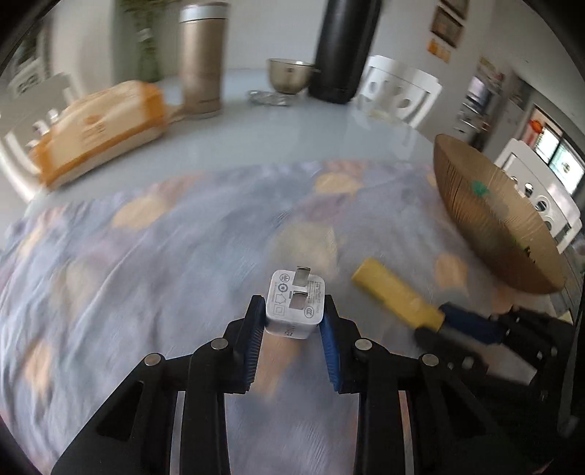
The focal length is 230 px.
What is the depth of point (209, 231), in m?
0.16
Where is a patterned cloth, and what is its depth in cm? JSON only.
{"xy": [106, 282], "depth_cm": 11.7}
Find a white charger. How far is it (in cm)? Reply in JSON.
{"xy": [295, 302], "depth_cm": 10.2}
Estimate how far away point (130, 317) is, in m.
0.11
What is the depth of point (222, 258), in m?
0.15
